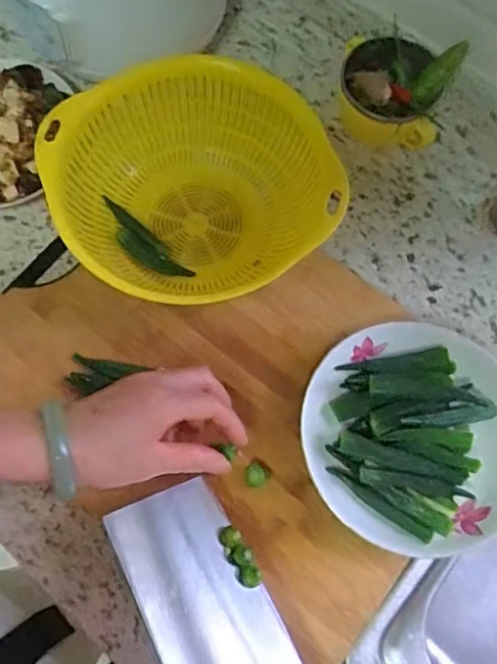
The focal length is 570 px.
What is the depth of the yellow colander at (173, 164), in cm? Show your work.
Opposite edges: (39, 180), (347, 180)
Real size ≈ 26.1 cm
Size in the image = 347 - 39 = 308 px
Distance = focal length × real size / size in the image = 570 × 26.1 / 308 = 48.3 cm
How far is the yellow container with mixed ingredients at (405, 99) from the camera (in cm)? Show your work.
Opposite edges: (342, 64), (461, 63)
Real size ≈ 11.4 cm
Size in the image = √((461 - 342)² + (64 - 63)²) = 119 px
Distance = focal length × real size / size in the image = 570 × 11.4 / 119 = 54.6 cm
